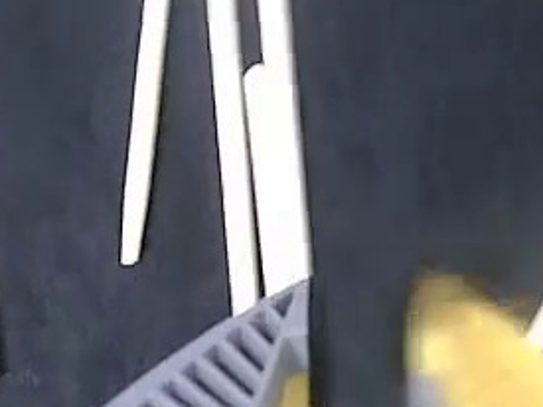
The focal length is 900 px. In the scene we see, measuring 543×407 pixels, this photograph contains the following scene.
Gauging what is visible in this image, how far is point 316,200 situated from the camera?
8.85 inches

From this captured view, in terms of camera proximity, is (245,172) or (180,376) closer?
(180,376)

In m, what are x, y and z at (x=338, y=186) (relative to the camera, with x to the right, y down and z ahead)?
(0.017, -0.004, 0.223)

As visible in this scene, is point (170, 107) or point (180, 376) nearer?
point (180, 376)

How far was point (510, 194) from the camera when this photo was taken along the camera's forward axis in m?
0.216

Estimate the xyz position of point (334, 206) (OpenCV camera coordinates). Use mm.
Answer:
(16, 1, 224)

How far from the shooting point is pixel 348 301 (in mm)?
229

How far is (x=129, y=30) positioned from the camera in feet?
0.737

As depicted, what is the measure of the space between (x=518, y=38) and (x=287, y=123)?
6.0cm

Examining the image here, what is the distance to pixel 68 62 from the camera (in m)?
0.229

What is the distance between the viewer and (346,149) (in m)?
0.221

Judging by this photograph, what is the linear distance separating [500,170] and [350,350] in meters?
0.060

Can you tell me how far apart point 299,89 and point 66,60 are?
59 millimetres

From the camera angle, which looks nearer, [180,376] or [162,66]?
[180,376]

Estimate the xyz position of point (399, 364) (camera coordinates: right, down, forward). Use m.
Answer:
(0.033, 0.041, 0.230)

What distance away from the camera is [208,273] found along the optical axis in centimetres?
23.3

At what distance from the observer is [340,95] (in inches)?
8.58

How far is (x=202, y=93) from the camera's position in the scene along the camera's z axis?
0.225 m

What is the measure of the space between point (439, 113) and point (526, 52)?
0.025 metres

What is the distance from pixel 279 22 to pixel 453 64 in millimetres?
43

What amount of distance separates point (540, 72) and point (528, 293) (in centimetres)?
5.5
